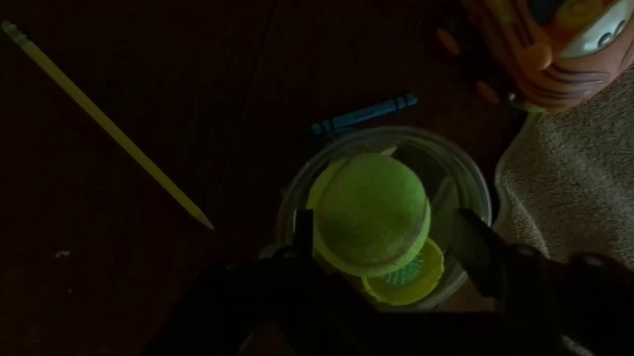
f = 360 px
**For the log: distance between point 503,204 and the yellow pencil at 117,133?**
About 272 mm.

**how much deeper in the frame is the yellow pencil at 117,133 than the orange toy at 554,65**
About 51 mm.

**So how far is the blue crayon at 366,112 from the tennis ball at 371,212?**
About 95 mm.

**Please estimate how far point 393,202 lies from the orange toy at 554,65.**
About 116 mm.

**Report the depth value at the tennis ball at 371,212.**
About 176 mm.

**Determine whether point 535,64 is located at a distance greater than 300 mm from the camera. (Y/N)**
N.

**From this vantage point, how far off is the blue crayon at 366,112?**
About 247 mm.

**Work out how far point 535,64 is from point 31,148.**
About 315 mm.

